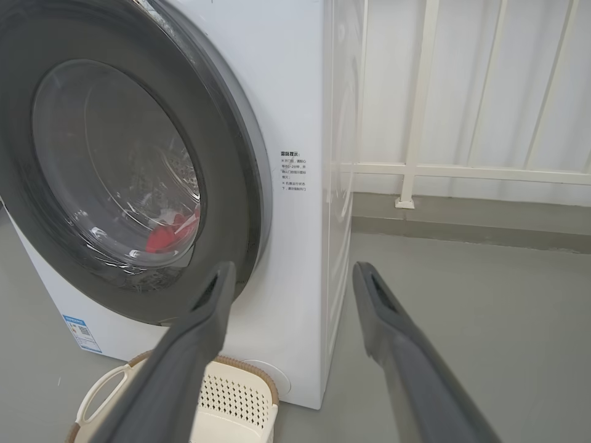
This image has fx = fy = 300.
i need the depth for the surface at <351, 334>
about 72.2 centimetres

The white railing at pixel <475, 172> — depth?
about 109.2 centimetres

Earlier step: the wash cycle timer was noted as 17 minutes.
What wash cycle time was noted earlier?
The wash cycle time noted was 17 minutes.

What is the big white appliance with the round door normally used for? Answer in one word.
Laundry

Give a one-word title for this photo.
Washday

What's the camera's distance to the surface at <345, 336>?
about 72.4 centimetres

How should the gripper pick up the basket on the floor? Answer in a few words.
Grip its rim or handle gently.

